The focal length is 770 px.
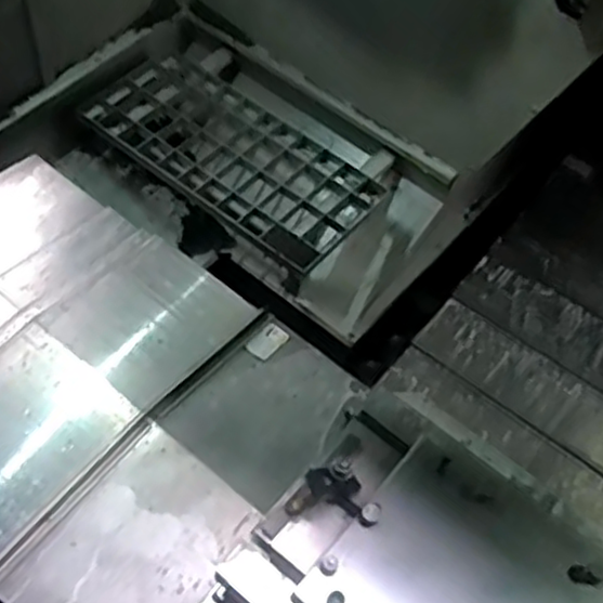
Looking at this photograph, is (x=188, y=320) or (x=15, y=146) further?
(x=15, y=146)

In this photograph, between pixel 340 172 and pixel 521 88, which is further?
pixel 340 172

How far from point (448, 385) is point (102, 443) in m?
0.817

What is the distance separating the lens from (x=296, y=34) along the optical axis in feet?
6.597

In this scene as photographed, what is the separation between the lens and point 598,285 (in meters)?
1.916

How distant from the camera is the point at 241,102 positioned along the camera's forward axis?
1.977 meters

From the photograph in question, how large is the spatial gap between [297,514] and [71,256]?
815 mm

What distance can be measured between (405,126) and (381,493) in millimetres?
1097

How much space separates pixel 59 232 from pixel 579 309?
121.2 centimetres

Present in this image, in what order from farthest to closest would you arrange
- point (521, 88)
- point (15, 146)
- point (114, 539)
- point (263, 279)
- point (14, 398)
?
point (263, 279)
point (15, 146)
point (521, 88)
point (14, 398)
point (114, 539)

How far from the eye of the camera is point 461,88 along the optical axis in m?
1.753

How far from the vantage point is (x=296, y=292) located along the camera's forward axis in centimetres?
195.8

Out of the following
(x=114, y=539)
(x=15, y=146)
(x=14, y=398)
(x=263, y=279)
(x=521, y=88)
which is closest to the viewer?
(x=114, y=539)

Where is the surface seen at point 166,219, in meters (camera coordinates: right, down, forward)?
(-0.357, -0.215, 2.031)

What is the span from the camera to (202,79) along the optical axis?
200.7cm

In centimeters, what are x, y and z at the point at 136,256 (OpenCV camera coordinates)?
(-33.4, -9.1, 155.6)

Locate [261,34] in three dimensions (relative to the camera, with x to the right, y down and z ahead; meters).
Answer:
(-0.106, -0.684, 2.042)

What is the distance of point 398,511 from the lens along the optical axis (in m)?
0.998

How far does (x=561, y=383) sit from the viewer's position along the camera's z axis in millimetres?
1767

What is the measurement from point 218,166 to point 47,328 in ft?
2.121

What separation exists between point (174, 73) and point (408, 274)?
789mm

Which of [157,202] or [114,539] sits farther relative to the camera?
[157,202]

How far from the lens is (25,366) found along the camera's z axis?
1384 millimetres
